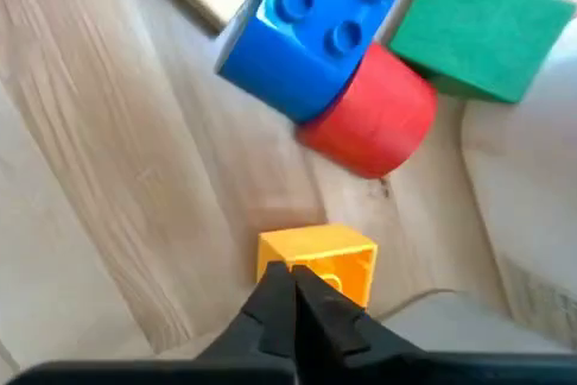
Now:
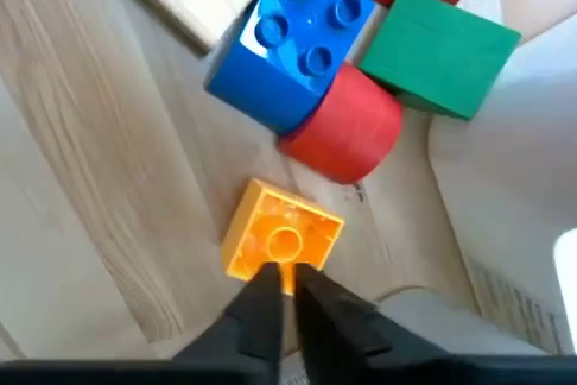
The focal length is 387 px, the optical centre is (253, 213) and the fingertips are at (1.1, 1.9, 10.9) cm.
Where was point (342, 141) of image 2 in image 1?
[369, 131]
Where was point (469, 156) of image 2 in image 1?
[512, 148]
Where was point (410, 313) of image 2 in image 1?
[436, 317]
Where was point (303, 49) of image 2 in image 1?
[330, 23]
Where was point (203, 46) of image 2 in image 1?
[216, 24]
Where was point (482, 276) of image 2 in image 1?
[519, 280]
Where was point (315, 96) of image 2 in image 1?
[340, 79]
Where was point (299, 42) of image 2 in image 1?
[326, 15]
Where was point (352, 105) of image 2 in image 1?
[380, 89]
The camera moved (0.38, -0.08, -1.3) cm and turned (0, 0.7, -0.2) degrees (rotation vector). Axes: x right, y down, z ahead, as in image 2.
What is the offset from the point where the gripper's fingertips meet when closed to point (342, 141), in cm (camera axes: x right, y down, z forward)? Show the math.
Same point in image 1: (369, 131)
Lens distortion: small
Without the rotation = (369, 131) rotated by (0, -0.7, 0.2) degrees = (364, 132)
Disparity in x = 364 − 342 = 22 px
Pixels from centre = 364 − 253 = 111 px
Depth = (focal length × move right − pixels from centre × move ahead) / disparity = (387 × 0.38 − 111 × (-1.3)) / 22 = (147.06 − (-144.3)) / 22 = 291.36 / 22 = 13.2 cm
Right of the camera = (x − centre x) × depth / focal length = (342 − 253) × 13.2 / 387 = 3.0 cm
Down from the camera = (y − centre y) × depth / focal length = (141 − 213) × 13.2 / 387 = -2.5 cm
Offset = (right, down, depth) − fingertips = (3.0, -2.5, 13.2) − (1.1, 1.9, 10.9) = (1.9, -4.4, 2.3) cm
Between the fingers? no
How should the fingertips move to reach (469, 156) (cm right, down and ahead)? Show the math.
Same point in image 1: (512, 148)
Lens distortion: small
Without the rotation = (512, 148) rotated by (0, -0.7, 0.2) degrees = (505, 149)
Disparity in x = 505 − 469 = 36 px
Pixels from centre = 505 − 253 = 252 px
Depth = (focal length × move right − pixels from centre × move ahead) / disparity = (387 × 0.38 − 252 × (-1.3)) / 36 = (147.06 − (-327.6)) / 36 = 474.66 / 36 = 13.2 cm
Right of the camera = (x − centre x) × depth / focal length = (469 − 253) × 13.2 / 387 = 7.4 cm
Down from the camera = (y − centre y) × depth / focal length = (156 − 213) × 13.2 / 387 = -1.9 cm
Offset = (right, down, depth) − fingertips = (7.4, -1.9, 13.2) − (1.1, 1.9, 10.9) = (6.3, -3.8, 2.3) cm
Between the fingers? no
